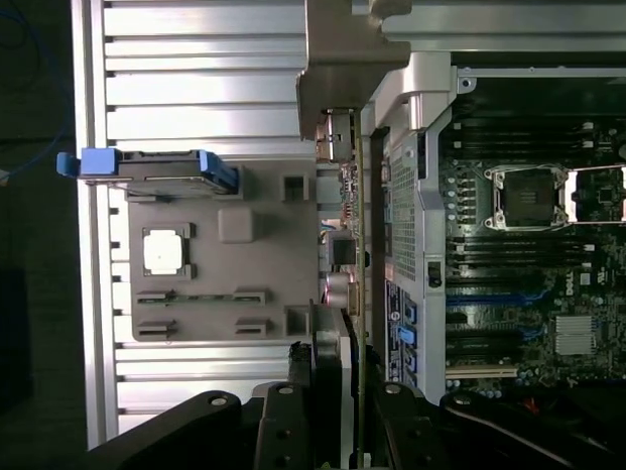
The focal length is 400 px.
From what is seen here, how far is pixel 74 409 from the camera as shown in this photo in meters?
1.298

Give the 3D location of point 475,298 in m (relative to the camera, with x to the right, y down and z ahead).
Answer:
(0.185, 0.072, 0.450)

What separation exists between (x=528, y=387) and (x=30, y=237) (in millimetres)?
1448

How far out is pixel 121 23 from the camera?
46.5 centimetres

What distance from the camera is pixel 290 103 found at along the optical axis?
46.6 centimetres

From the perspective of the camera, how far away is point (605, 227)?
0.451m

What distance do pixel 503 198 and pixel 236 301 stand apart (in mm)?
322

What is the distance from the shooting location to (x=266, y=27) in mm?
464

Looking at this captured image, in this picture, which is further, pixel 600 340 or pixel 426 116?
pixel 600 340

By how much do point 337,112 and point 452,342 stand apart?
0.395 metres

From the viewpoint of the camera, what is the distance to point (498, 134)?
44.6 cm

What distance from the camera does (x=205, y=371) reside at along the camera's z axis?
47.1 centimetres

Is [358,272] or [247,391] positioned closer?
[358,272]

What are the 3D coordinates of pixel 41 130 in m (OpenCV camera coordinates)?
(-0.879, -0.338, 1.282)

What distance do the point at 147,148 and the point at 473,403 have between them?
0.460 metres

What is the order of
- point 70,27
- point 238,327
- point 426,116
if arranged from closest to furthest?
point 426,116 → point 238,327 → point 70,27

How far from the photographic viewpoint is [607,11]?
1.514ft

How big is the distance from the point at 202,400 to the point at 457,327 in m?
0.409

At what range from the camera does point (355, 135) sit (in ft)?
0.412

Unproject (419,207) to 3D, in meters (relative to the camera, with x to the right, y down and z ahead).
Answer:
(0.083, -0.021, 0.307)

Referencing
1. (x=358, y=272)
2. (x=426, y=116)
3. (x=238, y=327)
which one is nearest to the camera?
(x=358, y=272)

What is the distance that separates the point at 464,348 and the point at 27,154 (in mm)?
1434
